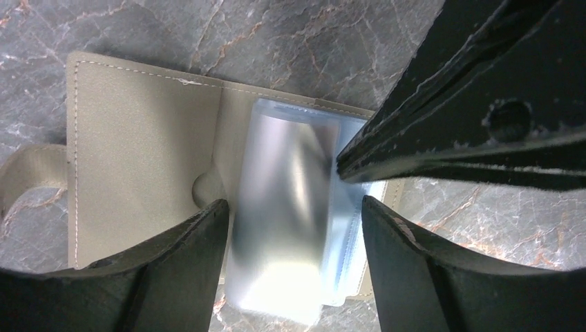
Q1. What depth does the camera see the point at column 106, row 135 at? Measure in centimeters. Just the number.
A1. 13.7

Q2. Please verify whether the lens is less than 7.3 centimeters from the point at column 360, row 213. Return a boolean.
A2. False

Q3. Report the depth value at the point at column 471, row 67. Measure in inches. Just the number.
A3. 2.4

